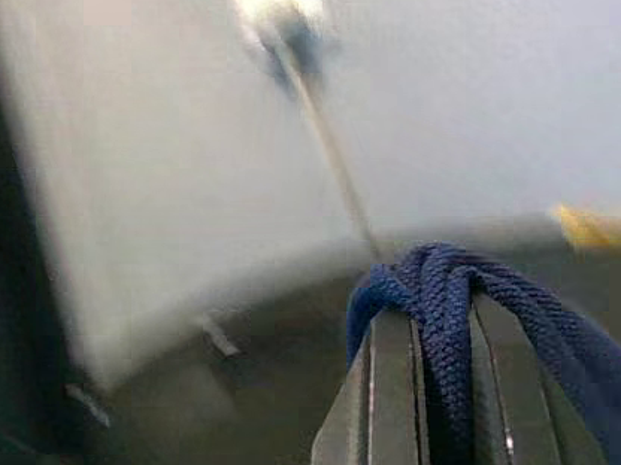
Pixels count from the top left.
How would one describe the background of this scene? A blurred, pale grey surface bordered by darker areas
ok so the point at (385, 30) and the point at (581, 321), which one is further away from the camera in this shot Farther: the point at (385, 30)
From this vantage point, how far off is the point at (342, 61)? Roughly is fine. Looks like 46 centimeters.
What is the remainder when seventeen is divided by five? The remainder is two.
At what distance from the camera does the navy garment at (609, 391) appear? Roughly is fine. I'd say 10 centimeters.
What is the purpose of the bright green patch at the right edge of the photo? The patch at the right edge is yellow rather than green, and its purpose is not clear from the photo.
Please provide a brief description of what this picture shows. A gripper with dark grey, ridged fingers has textured navy fabric bunched at its tips, in front of a blurred scene with a pale surface and a darker area below it.
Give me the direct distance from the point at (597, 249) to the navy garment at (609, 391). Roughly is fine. 22 centimeters or so.
